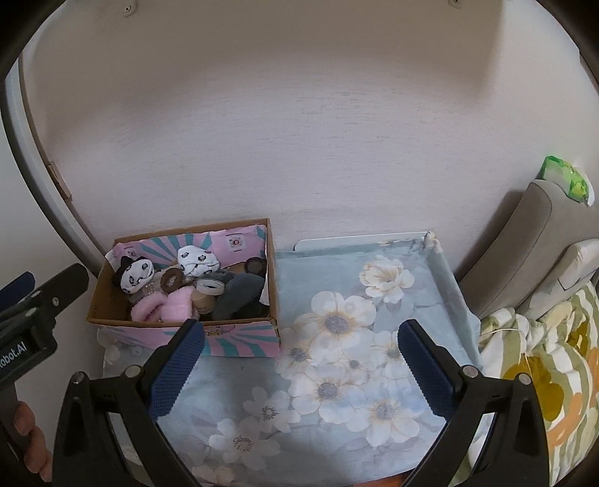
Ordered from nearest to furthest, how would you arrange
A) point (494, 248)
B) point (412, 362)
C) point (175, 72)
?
point (412, 362), point (175, 72), point (494, 248)

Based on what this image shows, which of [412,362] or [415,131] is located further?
[415,131]

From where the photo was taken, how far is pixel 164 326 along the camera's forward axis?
23.9 cm

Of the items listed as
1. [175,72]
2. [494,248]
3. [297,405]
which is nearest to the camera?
[175,72]

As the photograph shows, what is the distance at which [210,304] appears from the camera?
1.007 ft

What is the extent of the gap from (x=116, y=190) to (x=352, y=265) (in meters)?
0.425

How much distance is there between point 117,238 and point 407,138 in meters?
0.526

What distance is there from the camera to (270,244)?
1.062 feet

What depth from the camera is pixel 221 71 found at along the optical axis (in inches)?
7.45

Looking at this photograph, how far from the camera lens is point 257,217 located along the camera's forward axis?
361 millimetres

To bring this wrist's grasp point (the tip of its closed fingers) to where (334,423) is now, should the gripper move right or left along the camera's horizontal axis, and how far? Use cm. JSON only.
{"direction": "right", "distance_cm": 4.8}

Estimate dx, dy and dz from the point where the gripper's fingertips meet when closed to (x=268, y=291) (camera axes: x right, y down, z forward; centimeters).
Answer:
(-3.7, 1.2, 14.9)

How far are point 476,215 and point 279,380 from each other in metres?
0.499

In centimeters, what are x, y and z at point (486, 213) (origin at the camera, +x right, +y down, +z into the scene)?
(42.4, -8.5, 38.6)

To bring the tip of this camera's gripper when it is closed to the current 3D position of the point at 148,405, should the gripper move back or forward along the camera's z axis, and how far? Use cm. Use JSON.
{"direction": "back", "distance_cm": 8.0}

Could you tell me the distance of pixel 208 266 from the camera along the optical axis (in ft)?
1.127

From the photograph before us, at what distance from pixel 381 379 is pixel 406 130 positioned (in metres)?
0.355

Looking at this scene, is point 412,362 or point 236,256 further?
point 236,256

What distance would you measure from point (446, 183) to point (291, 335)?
36.7cm

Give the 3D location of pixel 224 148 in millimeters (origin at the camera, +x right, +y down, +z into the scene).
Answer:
(-95, -133, 267)

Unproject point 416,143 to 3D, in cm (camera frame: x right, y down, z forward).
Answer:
(17.6, -15.9, 28.2)

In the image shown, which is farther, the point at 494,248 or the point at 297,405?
the point at 494,248

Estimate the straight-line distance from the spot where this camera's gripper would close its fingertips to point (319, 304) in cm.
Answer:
24.0

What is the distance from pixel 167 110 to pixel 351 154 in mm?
252

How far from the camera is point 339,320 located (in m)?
0.343

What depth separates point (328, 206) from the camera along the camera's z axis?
0.364 meters

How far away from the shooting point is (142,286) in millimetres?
312
